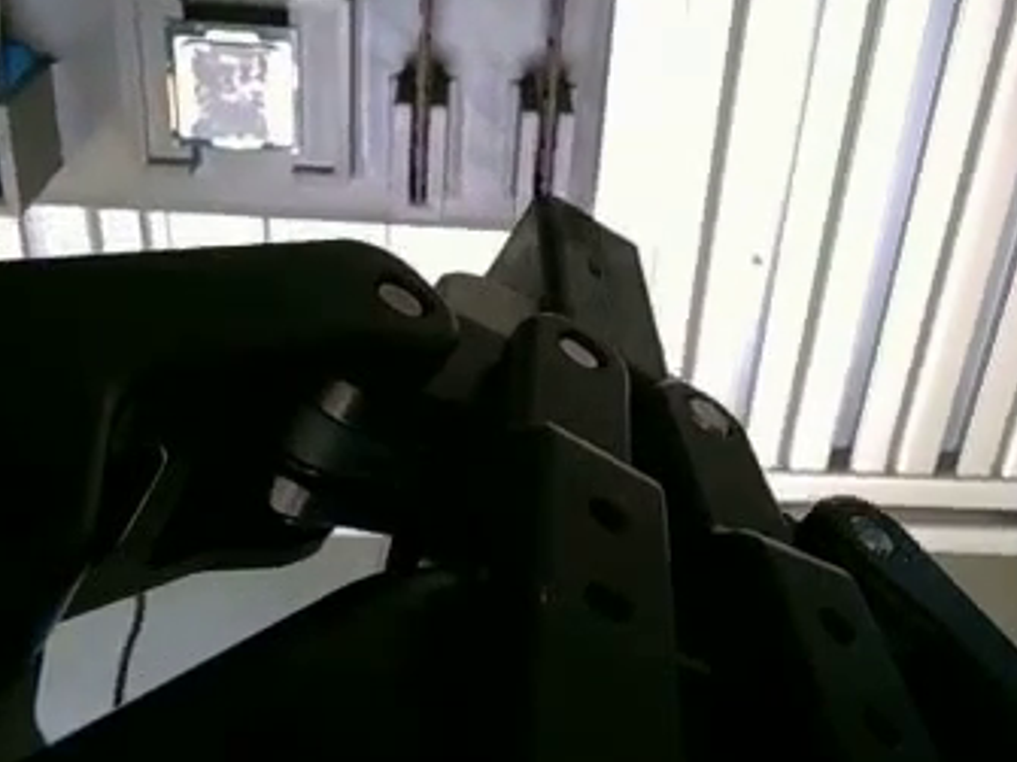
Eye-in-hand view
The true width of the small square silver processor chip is 3.6 cm.
